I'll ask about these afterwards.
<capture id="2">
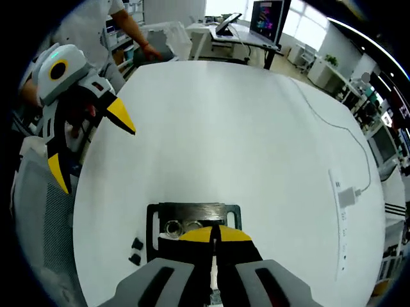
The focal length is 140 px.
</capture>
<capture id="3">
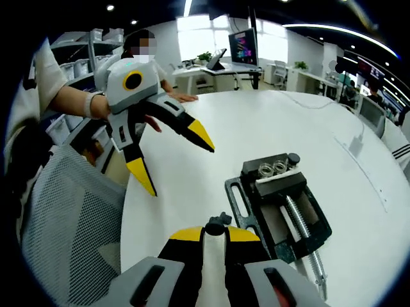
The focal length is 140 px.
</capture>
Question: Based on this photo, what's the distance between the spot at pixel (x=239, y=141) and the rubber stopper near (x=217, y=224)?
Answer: ~219 mm

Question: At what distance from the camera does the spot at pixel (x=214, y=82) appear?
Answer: ~2741 mm

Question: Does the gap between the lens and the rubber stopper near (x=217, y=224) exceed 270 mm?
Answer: No

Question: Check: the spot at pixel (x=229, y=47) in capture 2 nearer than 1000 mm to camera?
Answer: No

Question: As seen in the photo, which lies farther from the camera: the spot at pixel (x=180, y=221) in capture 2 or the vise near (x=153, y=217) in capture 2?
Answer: The vise near (x=153, y=217) in capture 2

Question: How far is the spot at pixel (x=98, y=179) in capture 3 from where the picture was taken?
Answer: ~180 mm

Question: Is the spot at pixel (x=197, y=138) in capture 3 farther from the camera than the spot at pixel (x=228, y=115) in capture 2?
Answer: No

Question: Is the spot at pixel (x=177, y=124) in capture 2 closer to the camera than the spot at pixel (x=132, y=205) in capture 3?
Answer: No

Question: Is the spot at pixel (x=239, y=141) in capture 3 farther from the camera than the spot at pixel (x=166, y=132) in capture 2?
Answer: Yes

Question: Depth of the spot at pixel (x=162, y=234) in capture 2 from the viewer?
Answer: ~127 mm

